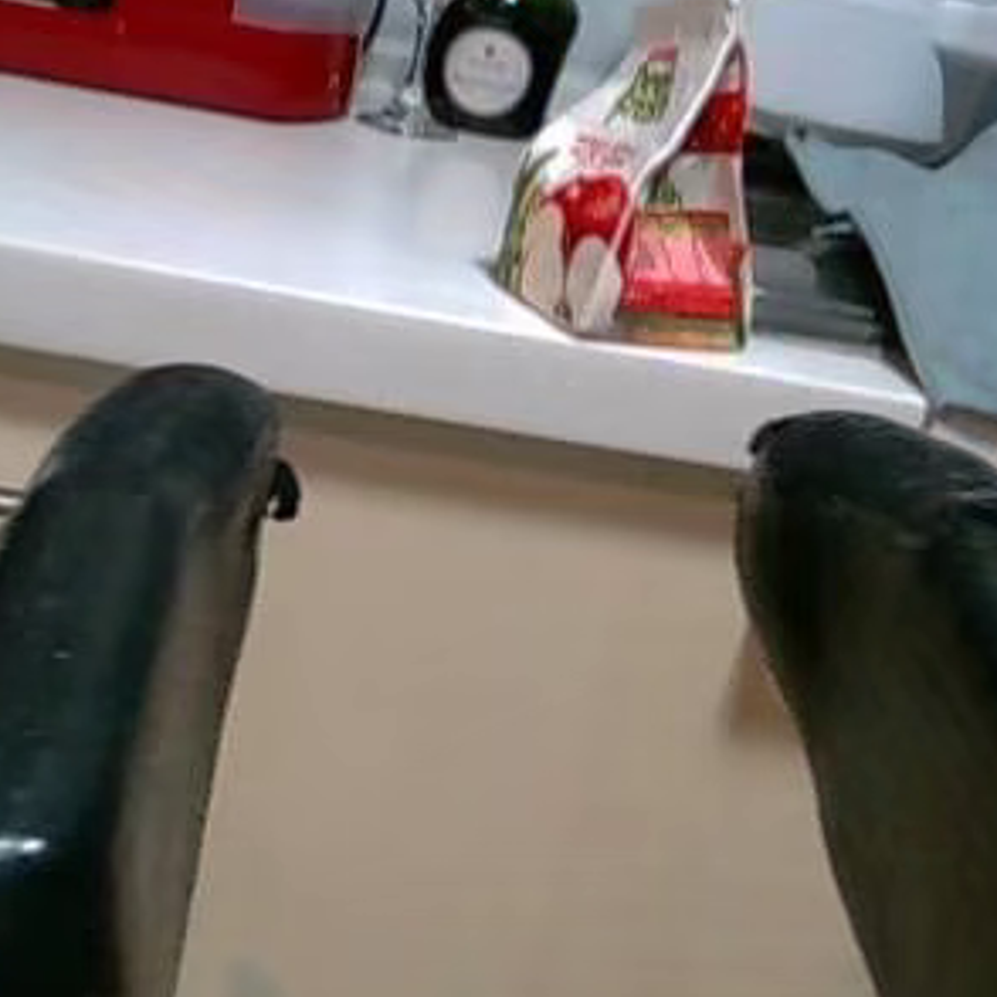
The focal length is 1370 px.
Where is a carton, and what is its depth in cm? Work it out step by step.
Location: (635, 181)
Edges: (520, 171), (740, 171)
Size in the image = 740 - 520 = 220 px
Actual size: about 7.6 cm
Depth = focal length * actual size / size in the image = 1370 * 7.6 / 220 = 47.3 cm
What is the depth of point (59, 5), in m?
0.77
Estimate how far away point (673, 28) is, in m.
0.47
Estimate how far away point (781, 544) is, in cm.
9.4
